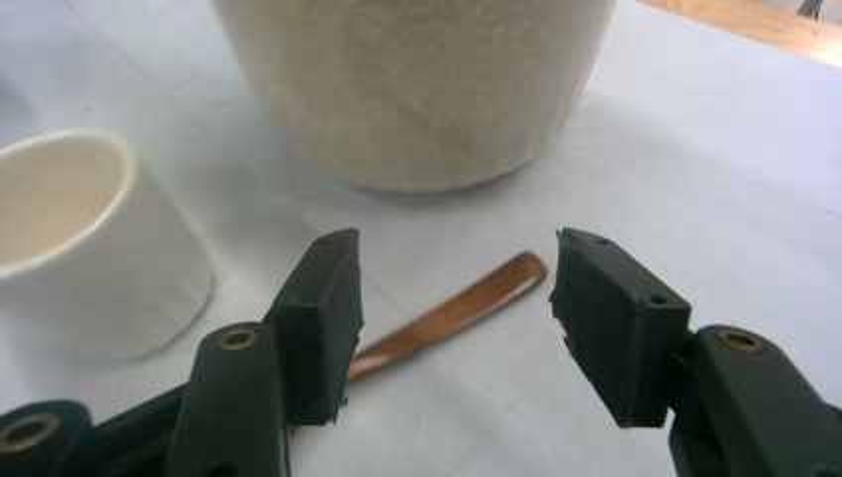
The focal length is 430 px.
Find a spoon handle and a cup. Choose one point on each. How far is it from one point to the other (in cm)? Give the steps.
Spoon handle: pixel (467, 303), depth ≈ 17.8 cm
Cup: pixel (88, 239), depth ≈ 12.5 cm
Gap across the image ≈ 11.9 cm
Depth gap = 17.8 - 12.5 = 5.3 cm
Total distance = √(gap across the image² + depth gap²) = √(11.9² + 5.3²) = 13.0 cm
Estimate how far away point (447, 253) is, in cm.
19.7
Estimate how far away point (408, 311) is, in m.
0.18
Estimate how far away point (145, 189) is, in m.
0.14
